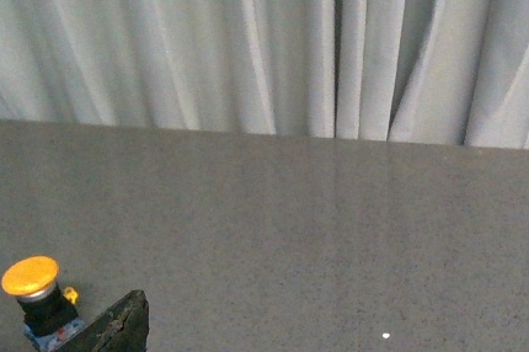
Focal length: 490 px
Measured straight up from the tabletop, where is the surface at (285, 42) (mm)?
127mm
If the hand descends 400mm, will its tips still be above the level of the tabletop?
no
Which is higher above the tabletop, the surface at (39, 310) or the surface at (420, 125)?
the surface at (39, 310)
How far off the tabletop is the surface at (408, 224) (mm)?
0mm
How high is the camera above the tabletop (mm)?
295mm
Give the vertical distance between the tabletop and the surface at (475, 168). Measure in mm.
0mm
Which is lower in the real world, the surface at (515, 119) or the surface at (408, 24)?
the surface at (515, 119)
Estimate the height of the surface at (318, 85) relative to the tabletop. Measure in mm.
77mm
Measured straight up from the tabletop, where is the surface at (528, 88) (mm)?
92mm
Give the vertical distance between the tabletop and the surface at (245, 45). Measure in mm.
129mm
